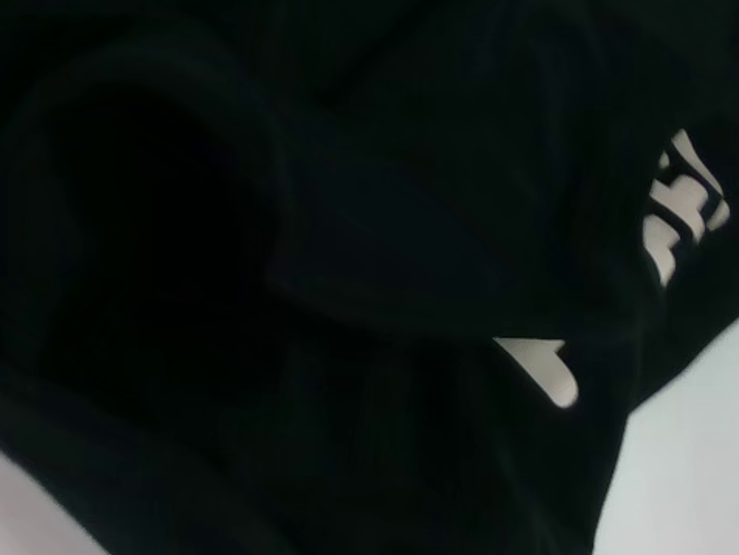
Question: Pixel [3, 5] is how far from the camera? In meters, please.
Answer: 0.207

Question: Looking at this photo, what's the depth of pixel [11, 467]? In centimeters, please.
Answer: 19.8

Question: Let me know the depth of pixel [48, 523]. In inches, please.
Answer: 7.9

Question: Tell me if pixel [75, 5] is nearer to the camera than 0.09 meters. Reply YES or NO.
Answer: NO

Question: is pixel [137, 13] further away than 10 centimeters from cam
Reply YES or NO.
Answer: YES

